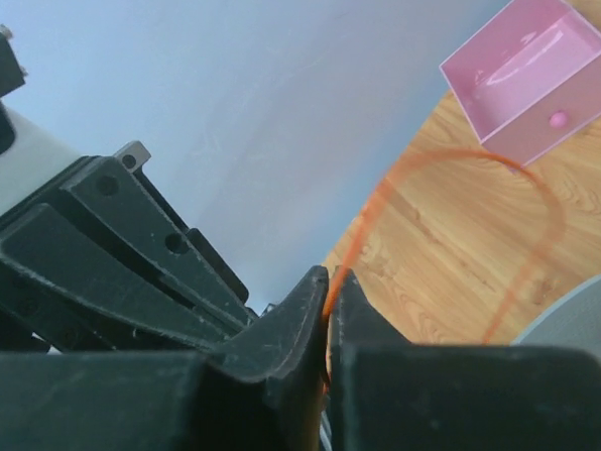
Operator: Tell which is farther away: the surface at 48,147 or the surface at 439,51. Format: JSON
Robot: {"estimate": "surface at 439,51"}
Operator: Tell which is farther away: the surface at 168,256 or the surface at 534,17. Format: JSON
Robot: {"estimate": "surface at 534,17"}
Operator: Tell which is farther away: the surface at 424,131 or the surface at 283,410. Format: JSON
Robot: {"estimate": "surface at 424,131"}
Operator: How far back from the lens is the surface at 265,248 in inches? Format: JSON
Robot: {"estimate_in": 28.6}
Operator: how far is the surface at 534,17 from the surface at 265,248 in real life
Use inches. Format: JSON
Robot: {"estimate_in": 20.0}
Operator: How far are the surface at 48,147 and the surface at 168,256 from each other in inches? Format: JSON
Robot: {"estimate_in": 2.4}
